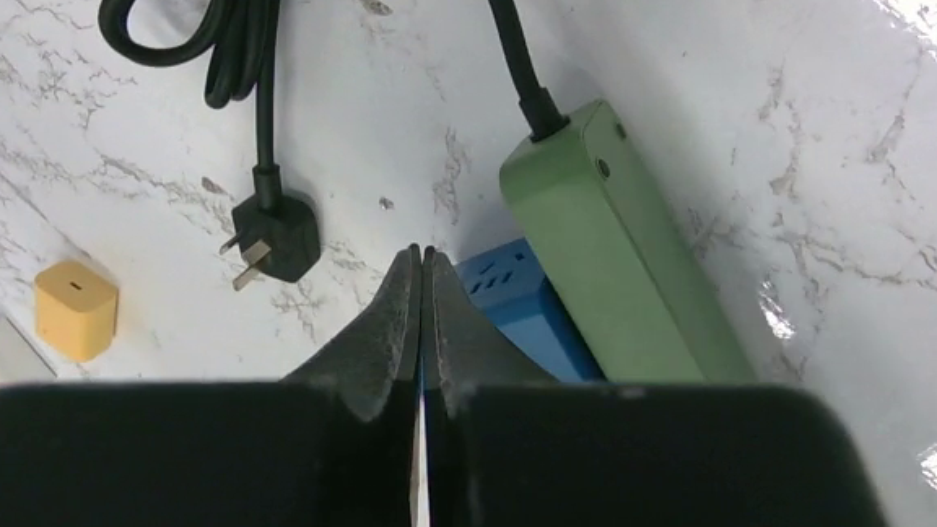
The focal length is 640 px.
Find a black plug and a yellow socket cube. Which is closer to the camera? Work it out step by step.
Black plug: pixel (277, 226), depth: about 27.0 cm
Yellow socket cube: pixel (74, 296), depth: about 35.4 cm
Depths: 27.0 < 35.4
Closer: black plug
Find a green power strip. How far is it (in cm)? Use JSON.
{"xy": [594, 218], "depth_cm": 17.2}
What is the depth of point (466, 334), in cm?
9.4
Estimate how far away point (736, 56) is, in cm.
19.3
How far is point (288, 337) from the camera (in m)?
0.323
